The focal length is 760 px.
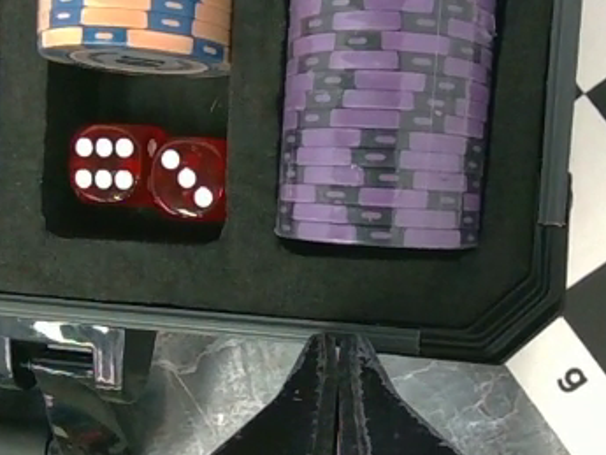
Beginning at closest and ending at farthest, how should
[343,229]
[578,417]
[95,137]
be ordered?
[343,229]
[95,137]
[578,417]

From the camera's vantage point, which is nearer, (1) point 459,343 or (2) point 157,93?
(1) point 459,343

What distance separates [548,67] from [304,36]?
0.046 m

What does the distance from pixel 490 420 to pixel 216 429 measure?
7.5 cm

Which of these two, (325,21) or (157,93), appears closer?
(325,21)

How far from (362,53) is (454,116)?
20mm

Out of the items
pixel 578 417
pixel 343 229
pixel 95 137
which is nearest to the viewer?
pixel 343 229

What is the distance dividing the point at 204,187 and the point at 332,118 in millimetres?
38

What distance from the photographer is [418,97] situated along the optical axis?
133 millimetres

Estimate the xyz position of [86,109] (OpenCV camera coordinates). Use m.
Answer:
(-0.048, -0.026, 0.173)

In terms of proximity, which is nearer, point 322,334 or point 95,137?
point 322,334

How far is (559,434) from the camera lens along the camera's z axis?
0.188 meters

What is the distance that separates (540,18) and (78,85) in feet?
0.323

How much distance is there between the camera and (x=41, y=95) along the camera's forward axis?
0.540ft

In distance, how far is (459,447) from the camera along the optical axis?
195mm

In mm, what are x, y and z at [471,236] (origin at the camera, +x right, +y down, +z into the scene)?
(32, 2, 141)

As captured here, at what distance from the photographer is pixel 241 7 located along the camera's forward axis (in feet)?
0.500

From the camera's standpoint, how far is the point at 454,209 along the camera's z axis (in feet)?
0.451

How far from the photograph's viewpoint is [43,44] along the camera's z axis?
5.90 inches

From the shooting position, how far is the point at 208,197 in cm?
16.1

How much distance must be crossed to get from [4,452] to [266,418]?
132 mm

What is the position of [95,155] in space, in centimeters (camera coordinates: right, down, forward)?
(-4.4, -1.5, 16.7)

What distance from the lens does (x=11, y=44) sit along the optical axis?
0.166 metres
